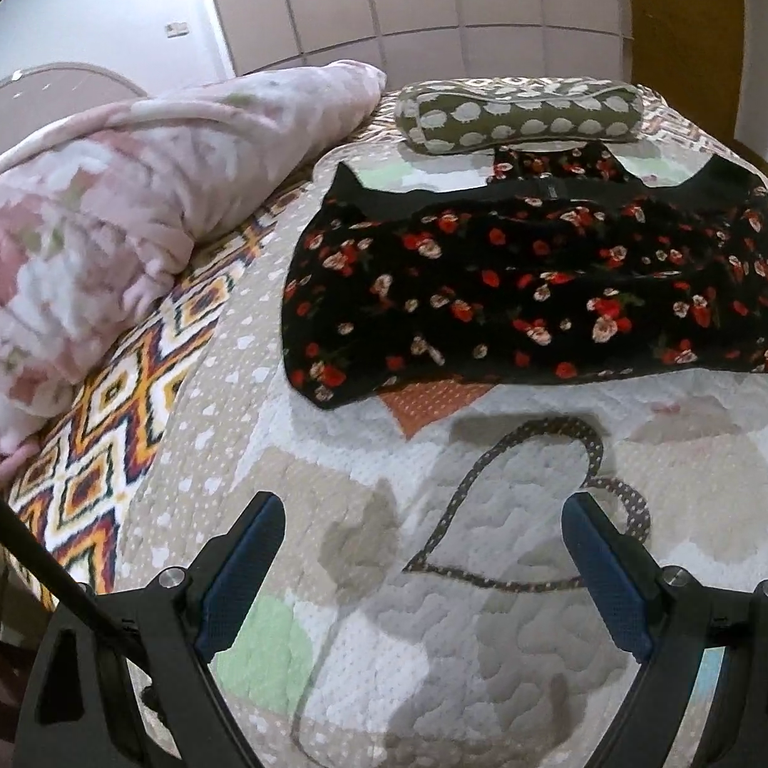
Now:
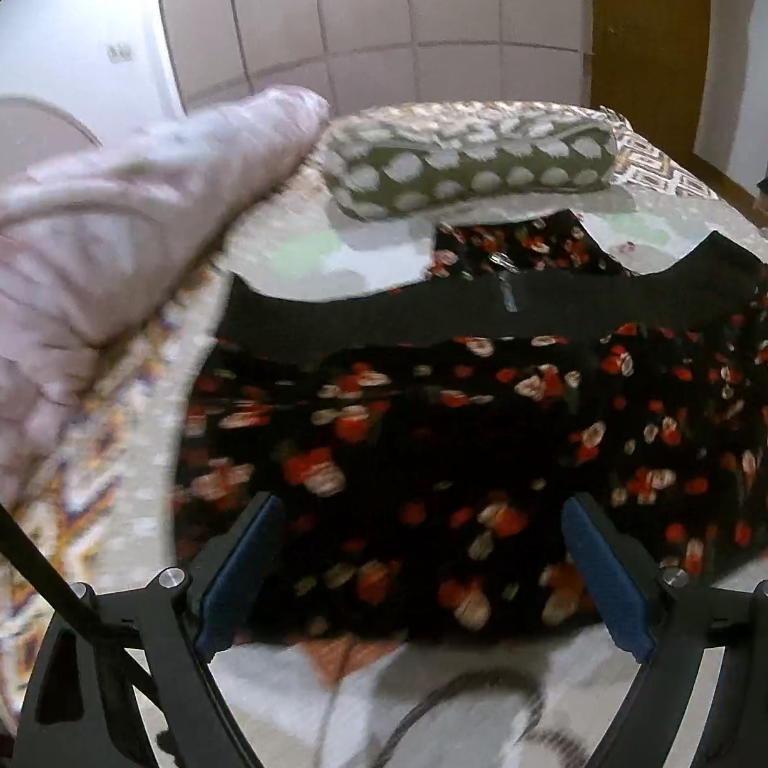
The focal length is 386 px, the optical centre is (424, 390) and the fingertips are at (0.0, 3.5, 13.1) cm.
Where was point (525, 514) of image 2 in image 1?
[570, 275]
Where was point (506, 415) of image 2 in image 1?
[553, 230]
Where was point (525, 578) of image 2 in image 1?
[574, 315]
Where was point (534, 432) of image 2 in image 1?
[574, 243]
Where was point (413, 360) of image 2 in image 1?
[484, 209]
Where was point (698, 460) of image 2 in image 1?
[698, 271]
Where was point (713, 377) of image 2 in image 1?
[710, 233]
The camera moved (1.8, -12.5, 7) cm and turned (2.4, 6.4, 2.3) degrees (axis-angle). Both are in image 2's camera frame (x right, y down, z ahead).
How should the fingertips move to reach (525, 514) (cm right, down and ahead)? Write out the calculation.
Same point in image 1: (570, 275)
Lens distortion: too large to triangulate
Depth by eye: about 17.5 cm
Right of the camera: about 4.9 cm
Down from the camera: about 5.9 cm
Offset = (right, down, depth) - fingertips = (4.9, 5.9, 17.5) - (0.0, 3.5, 13.1) = (4.9, 2.4, 4.4) cm
Between the fingers? no
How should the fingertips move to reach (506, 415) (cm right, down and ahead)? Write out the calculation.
Same point in image 1: (553, 230)
Lens distortion: too large to triangulate
Depth by eye: about 20.4 cm
Right of the camera = (x - centre x) * depth / focal length = (506 - 424) * 20.4 / 386 = 4.3 cm
Down from the camera = (y - centre y) * depth / focal length = (415 - 390) * 20.4 / 386 = 1.3 cm
Offset = (right, down, depth) - fingertips = (4.3, 1.3, 20.4) - (0.0, 3.5, 13.1) = (4.3, -2.2, 7.3) cm
Between the fingers? no
